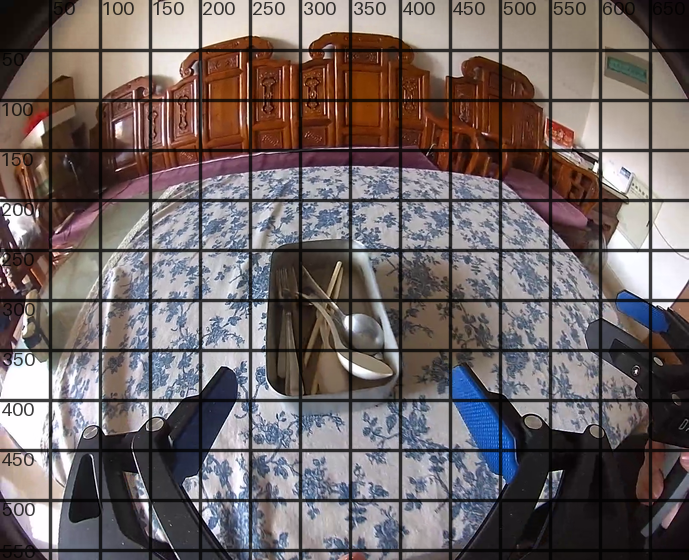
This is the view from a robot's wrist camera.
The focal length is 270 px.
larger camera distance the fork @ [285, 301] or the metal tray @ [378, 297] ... fork
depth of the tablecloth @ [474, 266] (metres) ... 0.405
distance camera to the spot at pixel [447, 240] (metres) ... 0.453
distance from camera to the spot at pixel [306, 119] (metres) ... 1.093
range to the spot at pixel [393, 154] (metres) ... 1.091
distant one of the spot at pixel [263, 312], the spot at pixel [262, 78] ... spot at pixel [262, 78]
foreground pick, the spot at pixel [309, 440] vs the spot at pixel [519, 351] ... spot at pixel [309, 440]
